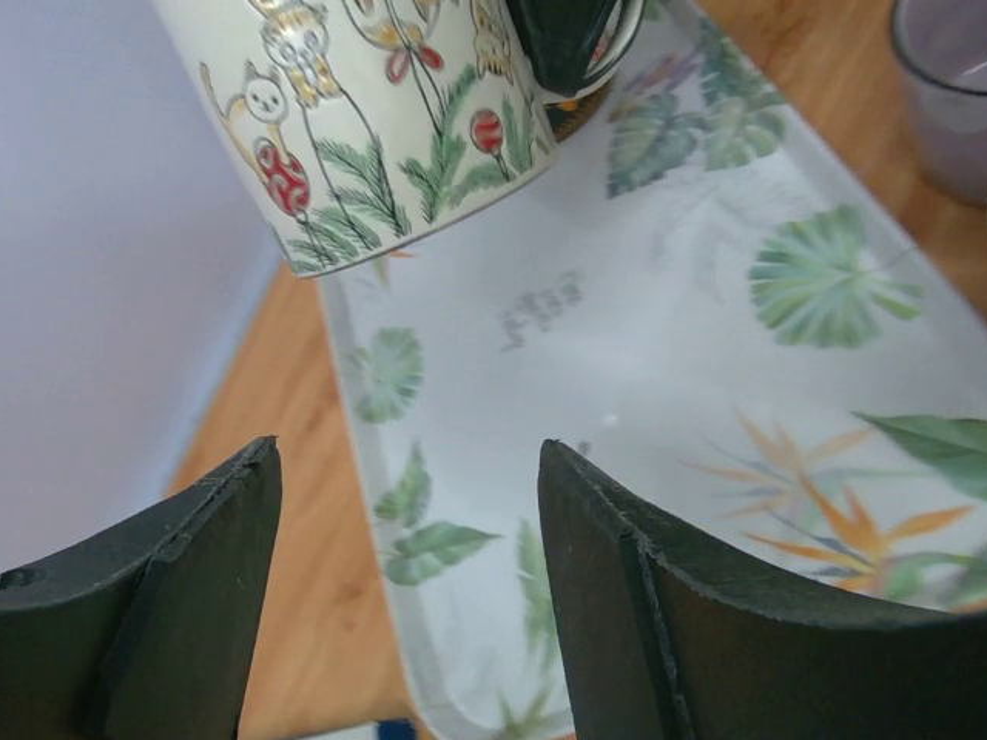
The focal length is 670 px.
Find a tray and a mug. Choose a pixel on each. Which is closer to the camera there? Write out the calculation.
Tray: at (676, 356), depth ≈ 33.6 cm
Mug: at (397, 108), depth ≈ 17.7 cm
Comparison: 17.7 < 33.6
Closer to the camera: mug
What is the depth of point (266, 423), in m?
0.534
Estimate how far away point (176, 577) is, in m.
0.080
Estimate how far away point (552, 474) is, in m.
0.136
